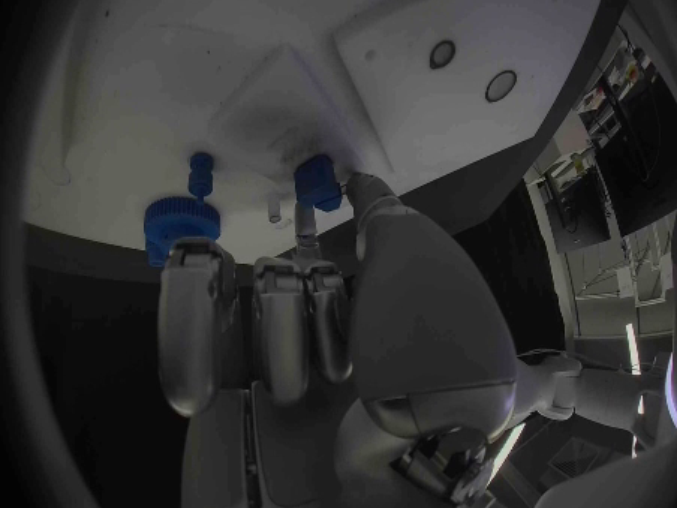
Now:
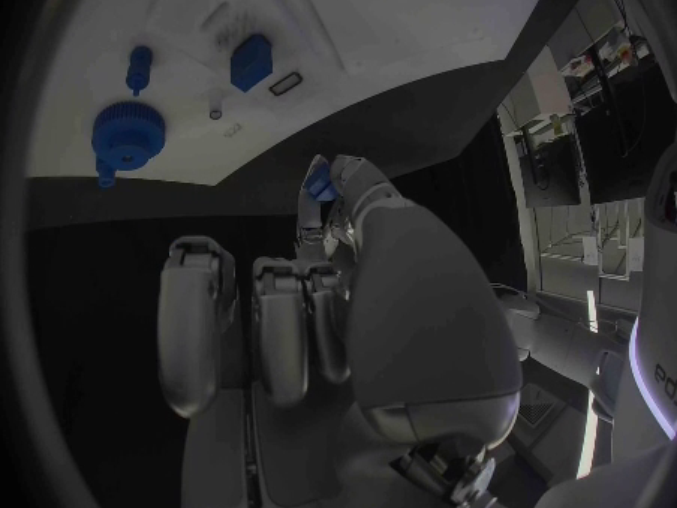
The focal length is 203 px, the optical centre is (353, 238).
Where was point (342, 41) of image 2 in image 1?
[395, 153]
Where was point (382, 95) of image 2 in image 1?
[424, 187]
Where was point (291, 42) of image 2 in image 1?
[350, 158]
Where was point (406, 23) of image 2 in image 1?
[452, 131]
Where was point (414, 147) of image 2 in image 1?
[447, 221]
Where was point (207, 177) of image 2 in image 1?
[253, 258]
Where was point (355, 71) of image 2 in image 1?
[403, 174]
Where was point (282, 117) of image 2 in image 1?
[332, 213]
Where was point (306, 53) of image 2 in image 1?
[362, 165]
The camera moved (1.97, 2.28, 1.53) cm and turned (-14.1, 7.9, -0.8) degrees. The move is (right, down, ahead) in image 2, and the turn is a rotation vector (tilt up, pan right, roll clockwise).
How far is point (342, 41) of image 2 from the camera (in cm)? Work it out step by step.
In image 1: (395, 153)
Lens distortion: too large to triangulate
Estimated depth: about 10.7 cm
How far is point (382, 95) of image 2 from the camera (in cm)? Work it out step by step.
In image 1: (424, 187)
Lens distortion: too large to triangulate
Estimated depth: about 18.9 cm
